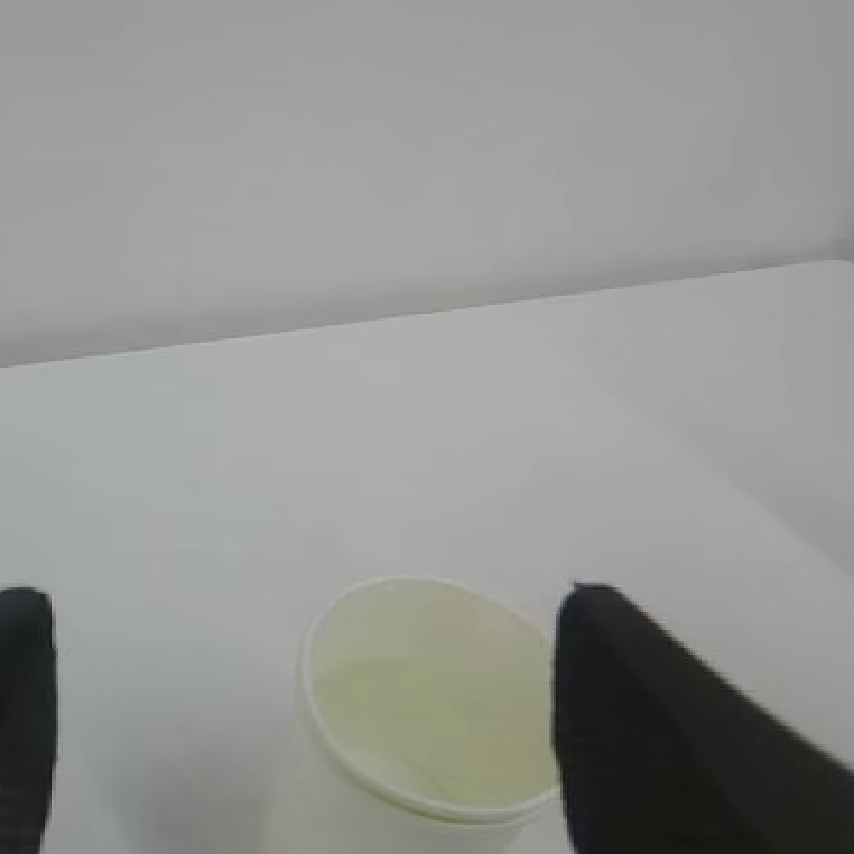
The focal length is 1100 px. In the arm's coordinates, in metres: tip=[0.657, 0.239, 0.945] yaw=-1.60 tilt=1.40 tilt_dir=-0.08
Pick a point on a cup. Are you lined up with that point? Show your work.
Cup: pixel (415, 767)
Where the gripper would land if it went straight down: below the picture
Error right in the picture ~ 0.082 m
Error up in the picture ~ 0.133 m
Picture right, in the arm's axes = (cos(yaw), sin(yaw)) = (cos(-1.60), sin(-1.60)) = (-0.029, -1.000)
Picture up, in the arm's axes = (-sin(yaw), cos(yaw)) = (1.000, -0.029)
Move = error right * picture right + error up * picture up = 0.082 * (-0.029, -1.000) + 0.133 * (1.000, -0.029) = (0.131, -0.086) m
Target = tip + move = (0.657, 0.239) + (0.131, -0.086) = (0.788, 0.153) m
Distance to move = sqrt(0.131**2 + (-0.086)**2) = 0.157 m
Lined up (within 0.02 m)? 0.157 >= 0.02, so no
